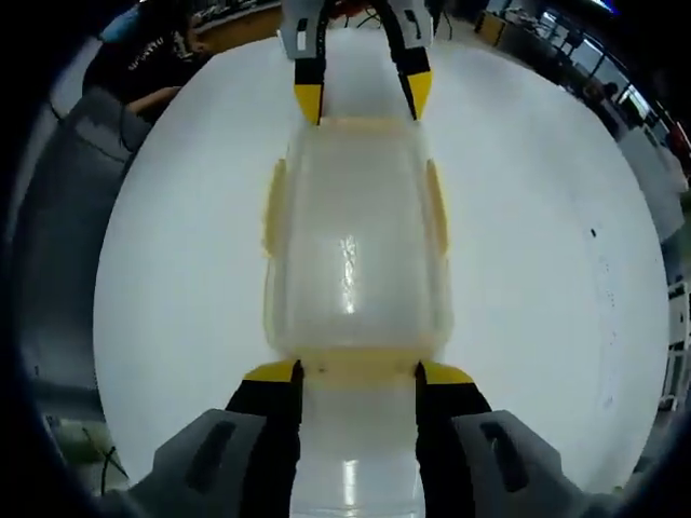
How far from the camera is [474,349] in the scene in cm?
12.7

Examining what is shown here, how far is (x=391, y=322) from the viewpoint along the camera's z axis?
13.2 centimetres

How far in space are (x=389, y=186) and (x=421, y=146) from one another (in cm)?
5.7

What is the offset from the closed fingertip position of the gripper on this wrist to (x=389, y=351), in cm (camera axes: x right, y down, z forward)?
(0.9, -0.3, -0.1)

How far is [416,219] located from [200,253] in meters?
0.160

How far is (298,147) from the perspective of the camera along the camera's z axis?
0.171m

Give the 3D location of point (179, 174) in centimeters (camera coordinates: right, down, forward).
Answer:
(-17.7, -9.0, 16.7)

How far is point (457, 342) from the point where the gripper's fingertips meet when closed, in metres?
0.053

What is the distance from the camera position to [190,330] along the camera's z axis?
0.420 feet

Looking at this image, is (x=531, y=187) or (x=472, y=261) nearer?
(x=472, y=261)

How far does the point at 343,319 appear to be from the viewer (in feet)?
0.432

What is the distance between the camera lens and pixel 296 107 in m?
0.189

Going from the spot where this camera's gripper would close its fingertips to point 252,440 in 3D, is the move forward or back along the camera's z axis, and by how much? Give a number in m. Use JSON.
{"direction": "back", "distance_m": 0.082}

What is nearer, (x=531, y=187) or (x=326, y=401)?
(x=326, y=401)

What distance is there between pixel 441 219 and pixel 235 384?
0.592ft

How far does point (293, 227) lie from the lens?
0.149 m

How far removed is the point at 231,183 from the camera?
16.1 cm

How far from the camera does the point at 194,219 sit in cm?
15.2

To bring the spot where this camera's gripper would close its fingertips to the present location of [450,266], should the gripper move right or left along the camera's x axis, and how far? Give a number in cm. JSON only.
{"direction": "right", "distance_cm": 5.2}

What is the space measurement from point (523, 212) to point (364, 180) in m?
0.141

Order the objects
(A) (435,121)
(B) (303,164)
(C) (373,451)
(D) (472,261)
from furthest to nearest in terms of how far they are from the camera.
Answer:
(A) (435,121) → (B) (303,164) → (D) (472,261) → (C) (373,451)

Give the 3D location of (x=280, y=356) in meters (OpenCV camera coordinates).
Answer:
(-0.045, 0.057, 0.126)

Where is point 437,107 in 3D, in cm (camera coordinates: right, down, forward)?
(9.0, -16.9, 19.3)

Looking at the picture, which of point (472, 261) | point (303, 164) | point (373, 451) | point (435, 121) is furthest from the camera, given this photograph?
point (435, 121)

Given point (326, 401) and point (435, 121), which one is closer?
point (326, 401)

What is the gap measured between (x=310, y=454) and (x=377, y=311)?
108mm

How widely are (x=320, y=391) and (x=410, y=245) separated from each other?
0.354 ft
